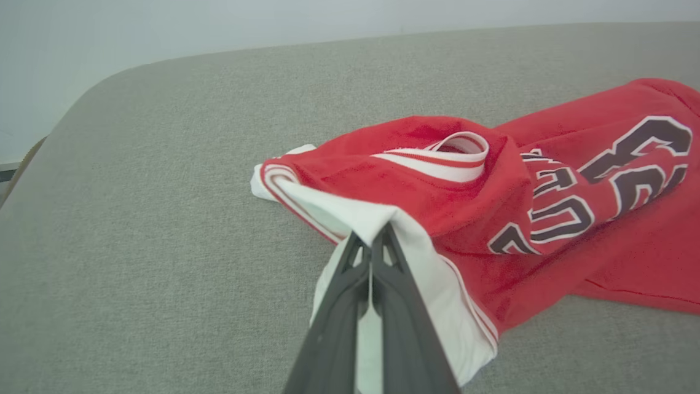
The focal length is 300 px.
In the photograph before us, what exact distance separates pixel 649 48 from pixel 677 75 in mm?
57

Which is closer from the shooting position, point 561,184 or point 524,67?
point 561,184

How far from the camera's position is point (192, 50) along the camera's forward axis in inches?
22.89

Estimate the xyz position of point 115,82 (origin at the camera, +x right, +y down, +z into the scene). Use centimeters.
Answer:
(-29.9, -14.6, 39.4)

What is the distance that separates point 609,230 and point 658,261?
48 millimetres

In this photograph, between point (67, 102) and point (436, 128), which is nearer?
point (436, 128)

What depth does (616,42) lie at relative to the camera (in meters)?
0.342

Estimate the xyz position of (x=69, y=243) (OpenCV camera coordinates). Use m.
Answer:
(-0.233, 0.039, 0.247)

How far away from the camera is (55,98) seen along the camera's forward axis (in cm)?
63.6

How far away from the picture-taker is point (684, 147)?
0.178m

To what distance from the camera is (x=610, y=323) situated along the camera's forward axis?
0.174 m

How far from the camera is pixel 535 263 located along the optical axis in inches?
7.27

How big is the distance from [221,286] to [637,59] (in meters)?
0.486

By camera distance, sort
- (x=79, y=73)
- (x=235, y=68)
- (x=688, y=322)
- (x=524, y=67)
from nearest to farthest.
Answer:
(x=688, y=322)
(x=524, y=67)
(x=235, y=68)
(x=79, y=73)

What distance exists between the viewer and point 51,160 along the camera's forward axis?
0.323 m

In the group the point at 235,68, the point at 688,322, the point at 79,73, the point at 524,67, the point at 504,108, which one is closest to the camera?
the point at 688,322

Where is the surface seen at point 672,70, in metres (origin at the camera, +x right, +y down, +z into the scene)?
(0.358, -0.142, 0.301)

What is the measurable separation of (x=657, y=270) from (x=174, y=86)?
1.604 ft

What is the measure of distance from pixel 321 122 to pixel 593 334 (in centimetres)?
27.1

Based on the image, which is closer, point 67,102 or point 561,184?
point 561,184

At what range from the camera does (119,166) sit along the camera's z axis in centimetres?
29.0

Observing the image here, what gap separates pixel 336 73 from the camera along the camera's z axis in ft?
1.115

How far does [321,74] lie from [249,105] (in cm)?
8.6
